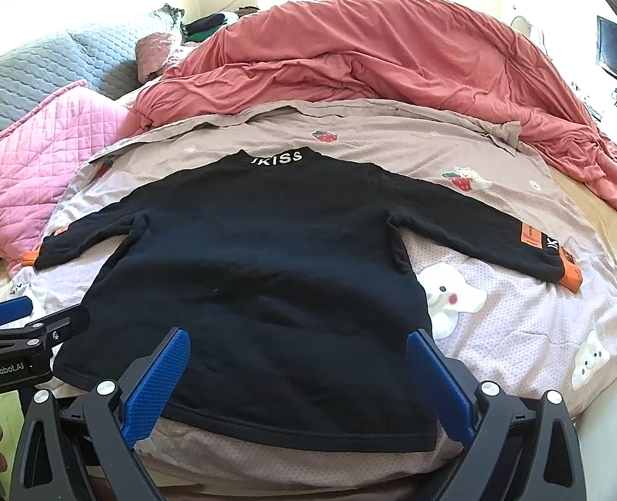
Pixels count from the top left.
### Which is closest to the camera between the rumpled red duvet located at (388,58) and pixel (192,199)?
pixel (192,199)

### Compared with pixel (351,91), is pixel (429,133) closer to the camera?
yes

### Does pixel (301,75) appear deeper in the image than pixel (337,207)?
yes

### Judge whether pixel (234,87) lies more than 100 centimetres away from the camera.
no

### What's the distance to pixel (172,126) from the camera position? Answer in centimeters. Leave out the unit.
58.0

### Quick check: how far is pixel (337,207) from the rumpled red duvet located at (388,58)? Answer in centimeters. Leave out the unit.
56.1

